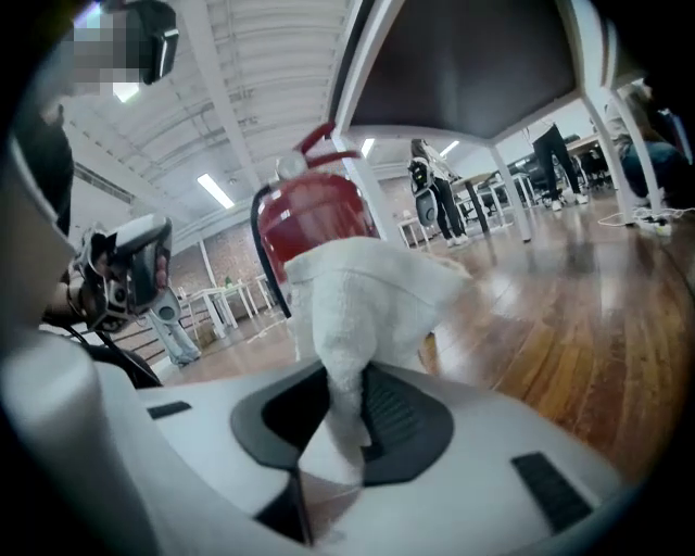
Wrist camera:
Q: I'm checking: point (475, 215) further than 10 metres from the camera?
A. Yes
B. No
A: B
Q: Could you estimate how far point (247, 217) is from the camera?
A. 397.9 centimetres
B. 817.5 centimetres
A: A
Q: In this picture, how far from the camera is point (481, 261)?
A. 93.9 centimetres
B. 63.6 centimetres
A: A
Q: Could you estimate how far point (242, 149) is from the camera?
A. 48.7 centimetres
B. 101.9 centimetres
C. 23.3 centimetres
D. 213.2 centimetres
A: D
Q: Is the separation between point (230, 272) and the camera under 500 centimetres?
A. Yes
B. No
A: A
